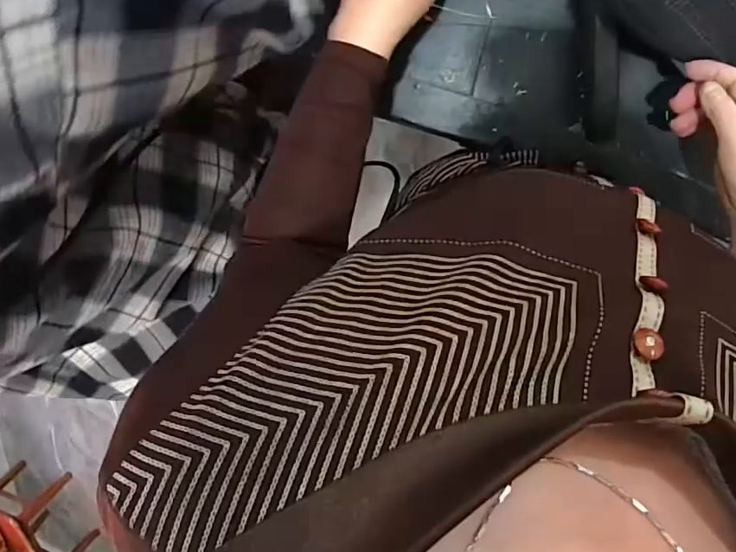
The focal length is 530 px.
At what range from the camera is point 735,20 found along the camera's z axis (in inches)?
10.95

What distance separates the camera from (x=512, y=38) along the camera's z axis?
43.1 cm

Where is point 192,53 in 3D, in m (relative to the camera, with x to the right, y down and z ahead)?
(-0.088, -0.108, 0.235)

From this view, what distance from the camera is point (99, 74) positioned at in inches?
6.74

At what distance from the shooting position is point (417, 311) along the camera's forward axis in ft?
0.671

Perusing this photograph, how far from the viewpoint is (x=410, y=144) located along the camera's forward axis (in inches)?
51.65

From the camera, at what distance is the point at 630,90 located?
0.420 m

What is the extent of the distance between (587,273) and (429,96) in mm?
299

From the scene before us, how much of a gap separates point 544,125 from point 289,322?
343 mm

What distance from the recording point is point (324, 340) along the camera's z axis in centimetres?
19.8

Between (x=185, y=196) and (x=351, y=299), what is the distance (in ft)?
0.840

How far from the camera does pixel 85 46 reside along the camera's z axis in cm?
15.7

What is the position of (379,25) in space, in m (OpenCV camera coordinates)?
(0.004, -0.177, 0.349)

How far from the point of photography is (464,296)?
208 millimetres

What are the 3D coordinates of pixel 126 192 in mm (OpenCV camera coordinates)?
(-179, -61, 360)
